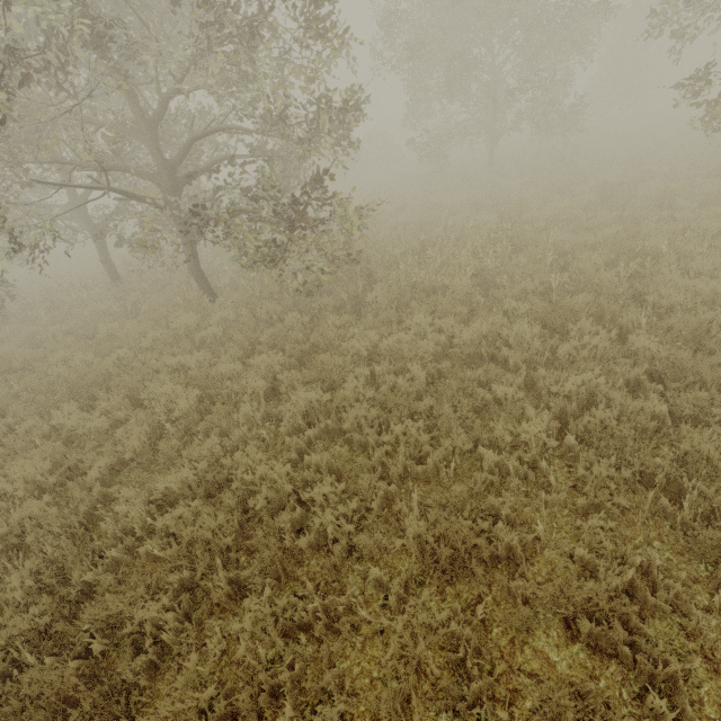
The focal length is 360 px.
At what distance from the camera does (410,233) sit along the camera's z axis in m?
11.5

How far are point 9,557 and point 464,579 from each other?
5.69 m

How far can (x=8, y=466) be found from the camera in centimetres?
519

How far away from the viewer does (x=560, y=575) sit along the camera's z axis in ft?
10.7

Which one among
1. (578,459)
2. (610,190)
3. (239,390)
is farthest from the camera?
(610,190)

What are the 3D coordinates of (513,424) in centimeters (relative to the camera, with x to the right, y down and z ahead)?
(205, 85, 484)

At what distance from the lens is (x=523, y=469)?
424 cm

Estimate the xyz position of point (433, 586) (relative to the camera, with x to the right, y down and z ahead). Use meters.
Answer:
(0.64, 1.99, 3.18)

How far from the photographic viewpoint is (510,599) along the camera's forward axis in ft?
10.3

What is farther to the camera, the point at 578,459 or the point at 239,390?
the point at 239,390

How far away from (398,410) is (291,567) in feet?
7.86

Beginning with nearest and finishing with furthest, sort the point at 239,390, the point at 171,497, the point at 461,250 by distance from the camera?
the point at 171,497, the point at 239,390, the point at 461,250

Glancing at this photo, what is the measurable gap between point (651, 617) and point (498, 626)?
1193 millimetres

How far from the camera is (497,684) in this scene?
2746mm

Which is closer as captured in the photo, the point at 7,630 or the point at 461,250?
the point at 7,630

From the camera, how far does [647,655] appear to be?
241 cm

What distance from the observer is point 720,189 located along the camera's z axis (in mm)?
9367

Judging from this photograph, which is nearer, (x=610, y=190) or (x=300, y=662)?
(x=300, y=662)

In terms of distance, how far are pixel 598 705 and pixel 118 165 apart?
11.5m

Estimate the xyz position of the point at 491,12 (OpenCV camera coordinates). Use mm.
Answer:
(4960, -13135, 13625)

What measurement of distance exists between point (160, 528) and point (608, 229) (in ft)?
34.4

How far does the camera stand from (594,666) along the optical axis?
272cm

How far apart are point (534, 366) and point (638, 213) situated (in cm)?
651
